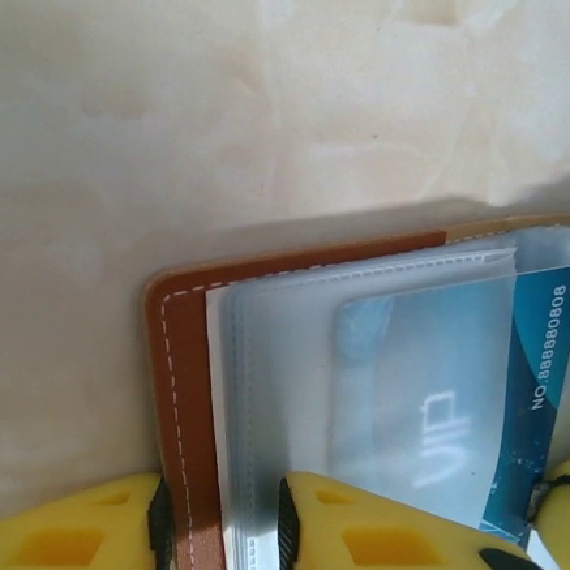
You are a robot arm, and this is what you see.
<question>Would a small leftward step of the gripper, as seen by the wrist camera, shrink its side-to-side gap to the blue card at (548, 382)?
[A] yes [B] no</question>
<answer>B</answer>
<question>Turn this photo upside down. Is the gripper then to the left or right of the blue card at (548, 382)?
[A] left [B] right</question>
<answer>B</answer>
